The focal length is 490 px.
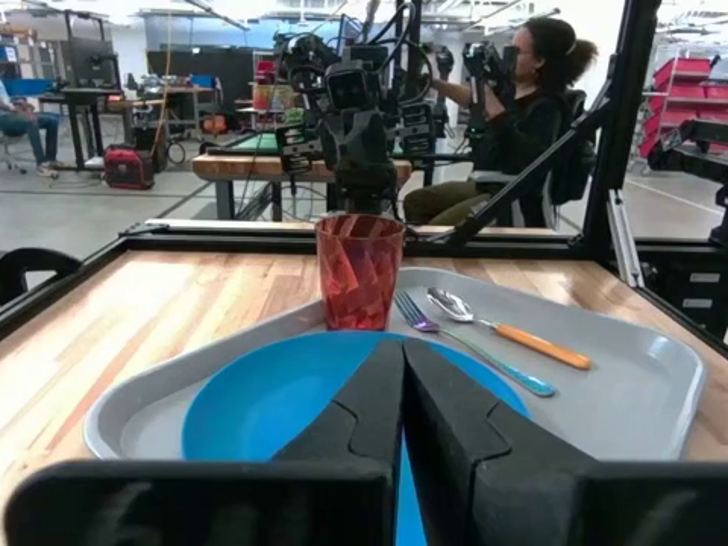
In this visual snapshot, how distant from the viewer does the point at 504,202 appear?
75.6 cm

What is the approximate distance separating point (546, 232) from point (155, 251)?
0.659 meters

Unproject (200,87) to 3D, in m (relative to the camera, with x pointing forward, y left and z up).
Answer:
(5.445, 1.816, 2.067)

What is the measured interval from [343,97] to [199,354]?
1.081ft

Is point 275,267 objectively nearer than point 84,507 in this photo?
No

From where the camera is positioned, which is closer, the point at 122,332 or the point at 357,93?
the point at 122,332

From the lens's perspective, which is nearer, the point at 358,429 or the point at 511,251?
the point at 358,429

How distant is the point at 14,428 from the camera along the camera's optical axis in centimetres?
36.6

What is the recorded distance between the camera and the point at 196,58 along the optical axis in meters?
5.379

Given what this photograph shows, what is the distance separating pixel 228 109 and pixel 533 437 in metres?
6.070

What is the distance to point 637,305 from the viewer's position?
2.041 feet

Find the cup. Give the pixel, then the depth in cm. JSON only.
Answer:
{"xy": [357, 270], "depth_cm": 47.8}

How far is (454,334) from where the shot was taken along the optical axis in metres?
0.520

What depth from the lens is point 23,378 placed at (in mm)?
427

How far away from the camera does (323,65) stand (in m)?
0.637

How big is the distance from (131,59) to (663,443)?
6.231 meters

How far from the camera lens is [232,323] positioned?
0.543m

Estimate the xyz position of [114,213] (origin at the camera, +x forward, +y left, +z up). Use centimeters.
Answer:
(410.4, 210.3, 50.4)

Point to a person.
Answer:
(524, 106)
